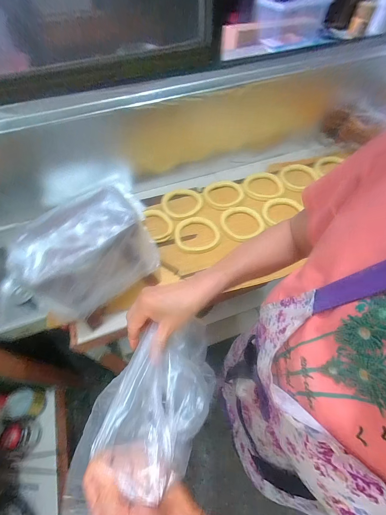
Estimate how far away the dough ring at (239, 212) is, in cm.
81.5
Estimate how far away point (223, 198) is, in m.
0.869
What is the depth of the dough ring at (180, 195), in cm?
87.1
